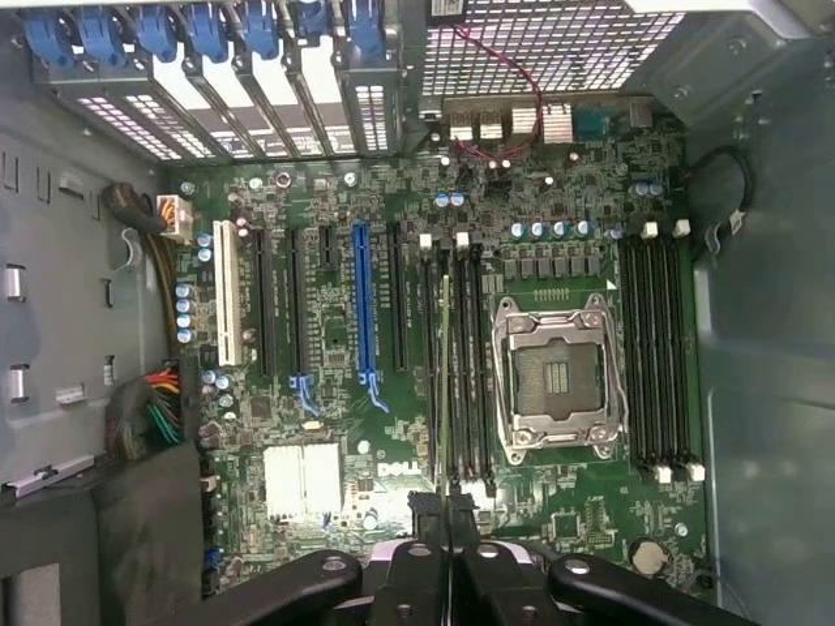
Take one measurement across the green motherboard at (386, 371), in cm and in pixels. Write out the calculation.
Actual span ≈ 30.3 cm
Edge pixels: (205, 384), (694, 350)
Apparent span = sqrt((694 - 205)^2 + (384 - 350)^2) = 490 px
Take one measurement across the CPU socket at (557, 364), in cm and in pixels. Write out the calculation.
Actual span ≈ 8.2 cm
Edge pixels: (554, 312), (564, 446)
Apparent span = sqrt((564 - 554)^2 + (446 - 312)^2) = 134 px
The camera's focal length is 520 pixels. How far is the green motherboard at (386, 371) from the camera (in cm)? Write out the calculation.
Depth = focal length * actual span / apparent span = 520 * 30.3 / 490 = 32.2 cm
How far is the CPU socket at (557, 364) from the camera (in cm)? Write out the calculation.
Depth = focal length * actual span / apparent span = 520 * 8.2 / 134 = 31.8 cm
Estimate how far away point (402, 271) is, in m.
0.317
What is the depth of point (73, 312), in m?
0.228
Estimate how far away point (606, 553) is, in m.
0.318
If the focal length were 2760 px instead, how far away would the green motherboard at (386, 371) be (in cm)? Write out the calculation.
Depth = focal length * actual span / apparent span = 2760 * 30.3 / 490 = 170.7 cm
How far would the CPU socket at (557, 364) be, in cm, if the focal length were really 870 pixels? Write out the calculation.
Depth = focal length * actual span / apparent span = 870 * 8.2 / 134 = 53.2 cm
